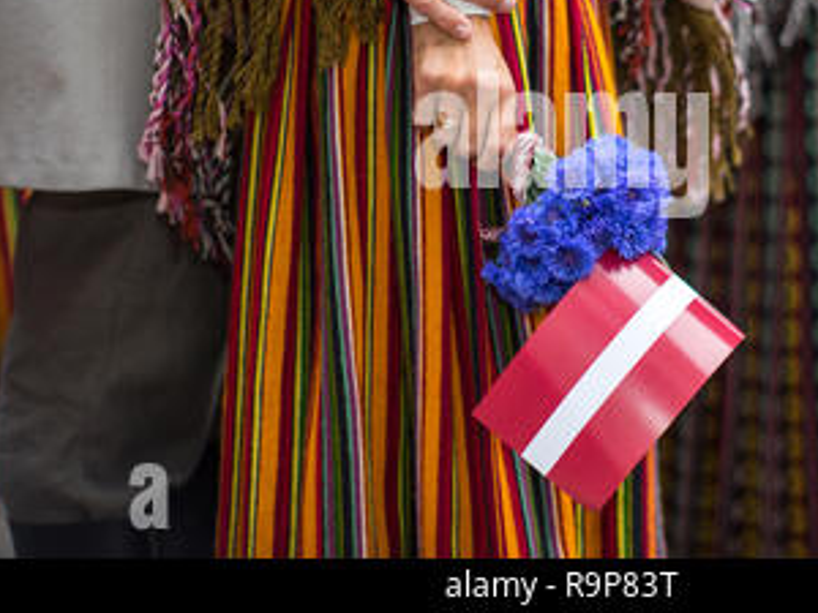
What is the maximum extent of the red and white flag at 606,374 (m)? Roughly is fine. 0.2 m.
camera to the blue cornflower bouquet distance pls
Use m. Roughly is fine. 1.5 m.
